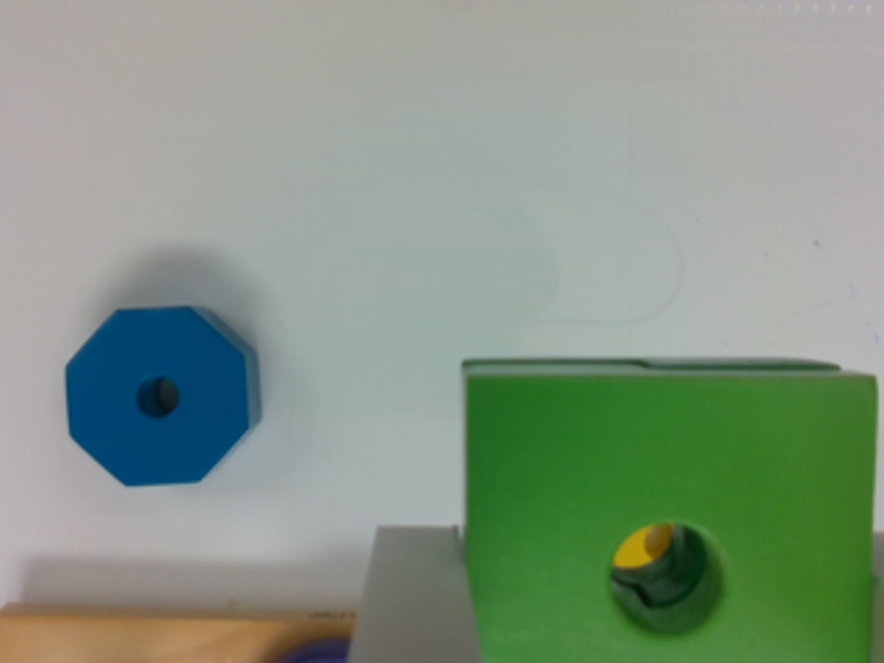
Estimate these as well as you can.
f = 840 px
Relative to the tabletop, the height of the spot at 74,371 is one inch.
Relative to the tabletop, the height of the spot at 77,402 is one inch.
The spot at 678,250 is zero inches above the tabletop.
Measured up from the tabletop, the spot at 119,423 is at one inch.
